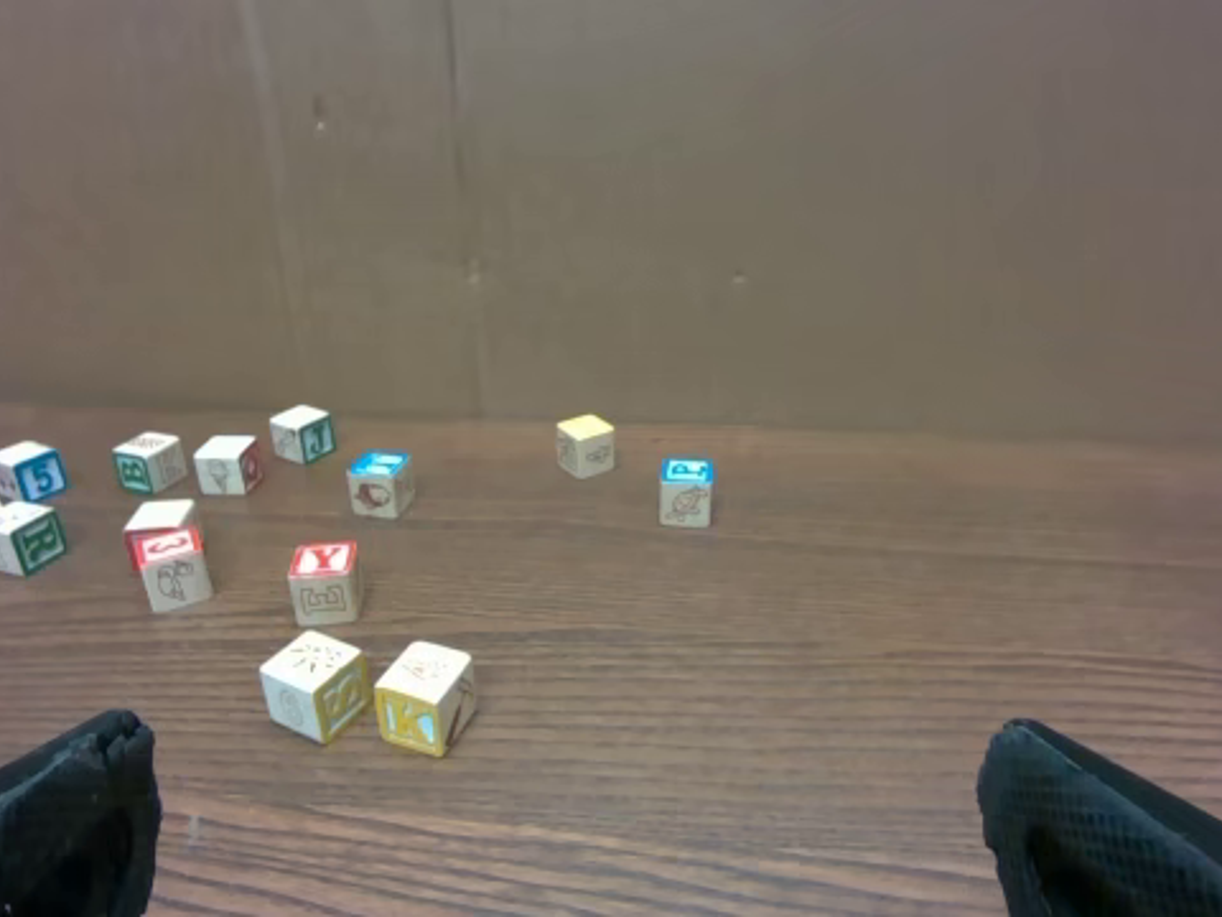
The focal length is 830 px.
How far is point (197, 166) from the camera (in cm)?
60.0
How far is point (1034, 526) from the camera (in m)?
0.486
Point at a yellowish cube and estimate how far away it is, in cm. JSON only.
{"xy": [421, 699], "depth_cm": 32.2}
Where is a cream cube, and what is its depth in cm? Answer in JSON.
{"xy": [314, 689], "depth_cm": 32.9}
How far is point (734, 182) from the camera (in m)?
0.552
